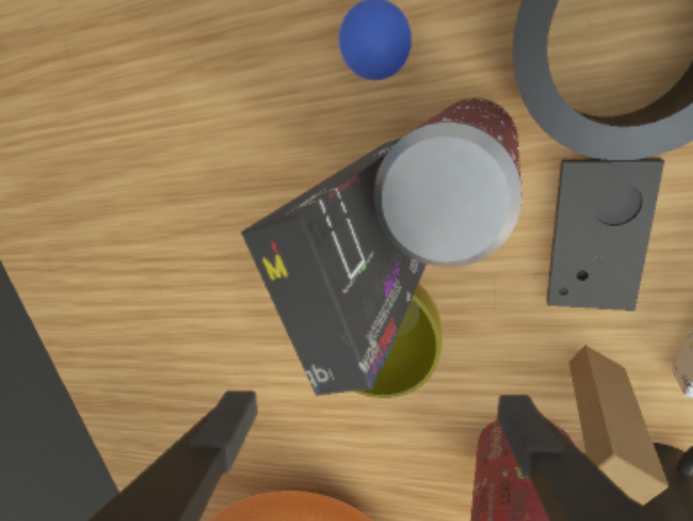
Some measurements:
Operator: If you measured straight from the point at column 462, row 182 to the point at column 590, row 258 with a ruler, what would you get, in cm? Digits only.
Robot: 16.0
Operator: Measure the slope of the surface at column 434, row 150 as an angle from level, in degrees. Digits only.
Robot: 0
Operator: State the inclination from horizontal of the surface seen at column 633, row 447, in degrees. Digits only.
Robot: 90
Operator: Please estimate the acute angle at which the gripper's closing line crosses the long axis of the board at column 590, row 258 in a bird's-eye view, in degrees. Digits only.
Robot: 86
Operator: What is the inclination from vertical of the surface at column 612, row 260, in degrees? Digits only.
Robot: 90
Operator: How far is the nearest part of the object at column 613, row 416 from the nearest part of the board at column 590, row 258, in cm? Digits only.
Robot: 3.2
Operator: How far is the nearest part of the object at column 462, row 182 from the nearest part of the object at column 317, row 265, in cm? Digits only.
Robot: 0.5
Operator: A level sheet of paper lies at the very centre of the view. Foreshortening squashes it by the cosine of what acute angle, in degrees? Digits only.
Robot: 29
